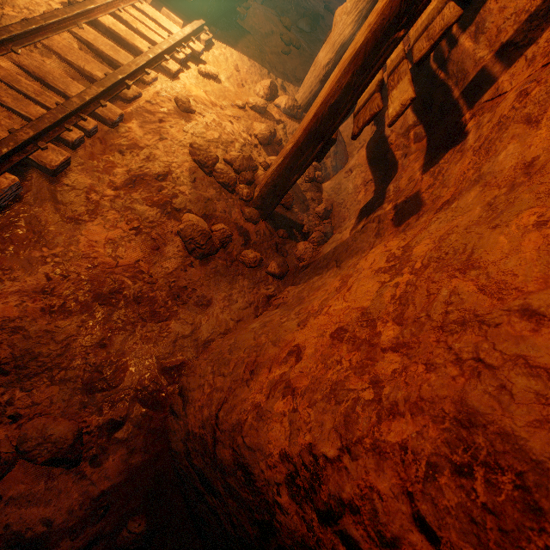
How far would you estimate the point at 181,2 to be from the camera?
3.98 meters

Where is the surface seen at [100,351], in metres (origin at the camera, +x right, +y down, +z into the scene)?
(-1.11, 0.49, 1.74)

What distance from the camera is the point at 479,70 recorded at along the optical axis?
1.86 m

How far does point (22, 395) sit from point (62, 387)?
6.7 inches

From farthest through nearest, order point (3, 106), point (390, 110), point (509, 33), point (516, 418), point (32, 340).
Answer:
1. point (3, 106)
2. point (509, 33)
3. point (32, 340)
4. point (390, 110)
5. point (516, 418)

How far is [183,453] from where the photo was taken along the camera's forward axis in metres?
1.50

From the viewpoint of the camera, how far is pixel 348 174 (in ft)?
11.5

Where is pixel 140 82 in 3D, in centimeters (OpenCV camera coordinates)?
(-144, -206, 294)

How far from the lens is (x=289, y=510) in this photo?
0.96 meters

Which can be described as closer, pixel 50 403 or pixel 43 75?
pixel 50 403

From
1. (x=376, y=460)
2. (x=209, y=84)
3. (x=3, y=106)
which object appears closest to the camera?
(x=376, y=460)

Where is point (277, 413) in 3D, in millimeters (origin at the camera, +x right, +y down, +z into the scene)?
(9, 568, 1126)

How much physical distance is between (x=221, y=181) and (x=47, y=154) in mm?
1333

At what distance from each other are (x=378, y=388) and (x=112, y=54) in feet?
12.7

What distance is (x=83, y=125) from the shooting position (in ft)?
7.61

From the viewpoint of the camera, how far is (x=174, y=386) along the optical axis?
1734 millimetres

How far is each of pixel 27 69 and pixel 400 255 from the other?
328 cm

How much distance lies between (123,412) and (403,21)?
271 cm

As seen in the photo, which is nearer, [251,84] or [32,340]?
[32,340]

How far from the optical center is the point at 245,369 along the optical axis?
57.7 inches

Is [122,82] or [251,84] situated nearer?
[122,82]

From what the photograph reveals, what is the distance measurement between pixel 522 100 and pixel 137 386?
2551mm

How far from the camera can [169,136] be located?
2752mm
